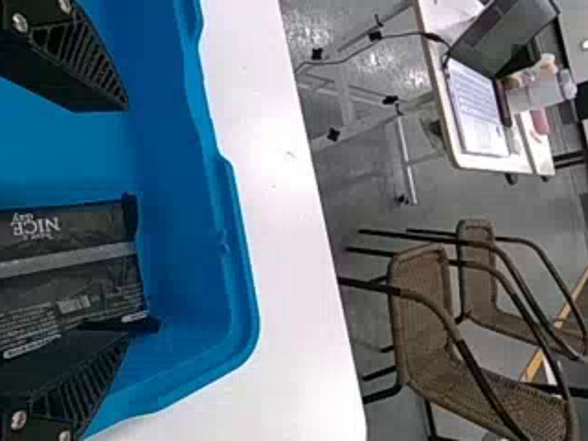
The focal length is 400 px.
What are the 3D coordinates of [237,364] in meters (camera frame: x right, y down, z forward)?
(-0.031, 0.079, 0.217)

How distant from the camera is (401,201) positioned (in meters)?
2.20

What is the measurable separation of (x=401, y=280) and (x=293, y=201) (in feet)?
2.90

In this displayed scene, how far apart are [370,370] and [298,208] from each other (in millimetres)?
1577

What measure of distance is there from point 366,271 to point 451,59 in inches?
42.27

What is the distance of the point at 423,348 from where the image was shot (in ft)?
4.37

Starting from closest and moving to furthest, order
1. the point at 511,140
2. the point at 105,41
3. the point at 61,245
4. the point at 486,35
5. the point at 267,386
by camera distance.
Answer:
the point at 61,245 → the point at 105,41 → the point at 267,386 → the point at 486,35 → the point at 511,140

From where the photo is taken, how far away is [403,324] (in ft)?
4.01

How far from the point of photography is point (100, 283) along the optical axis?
21.1 centimetres

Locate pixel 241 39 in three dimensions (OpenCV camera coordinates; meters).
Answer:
(-0.052, -0.177, 0.386)

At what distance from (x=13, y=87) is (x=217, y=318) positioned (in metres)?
0.18

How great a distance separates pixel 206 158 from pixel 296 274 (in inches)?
7.24

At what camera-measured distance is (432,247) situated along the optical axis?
1.36 meters

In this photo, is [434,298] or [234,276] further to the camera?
[434,298]

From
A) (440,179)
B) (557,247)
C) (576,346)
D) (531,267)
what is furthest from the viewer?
(557,247)

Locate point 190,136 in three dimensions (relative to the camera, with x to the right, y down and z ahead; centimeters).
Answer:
(-6.3, -5.1, 23.8)

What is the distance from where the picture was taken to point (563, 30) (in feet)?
27.32

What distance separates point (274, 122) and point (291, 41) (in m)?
1.50

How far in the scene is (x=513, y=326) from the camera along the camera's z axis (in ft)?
5.01

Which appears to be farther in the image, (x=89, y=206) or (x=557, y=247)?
(x=557, y=247)

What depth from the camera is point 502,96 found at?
1.27 meters

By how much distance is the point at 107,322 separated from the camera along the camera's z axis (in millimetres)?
210

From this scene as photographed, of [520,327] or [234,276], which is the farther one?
[520,327]
